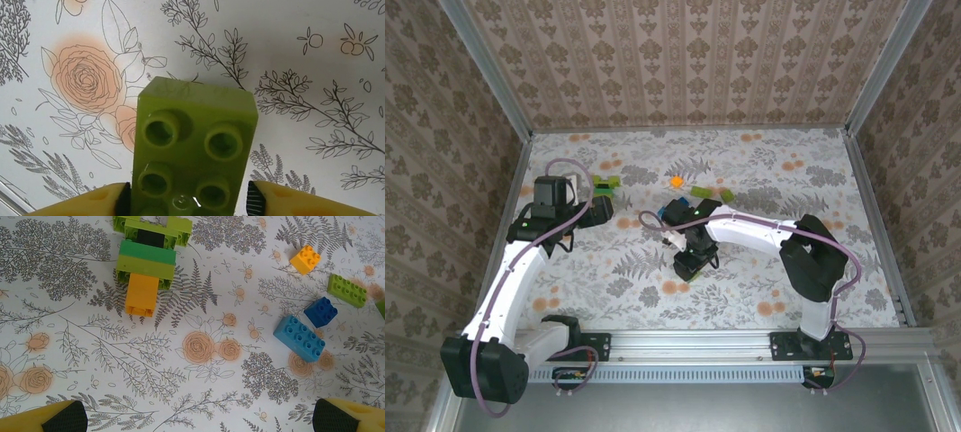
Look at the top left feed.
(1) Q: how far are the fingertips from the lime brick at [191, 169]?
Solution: It's 1.6 cm.
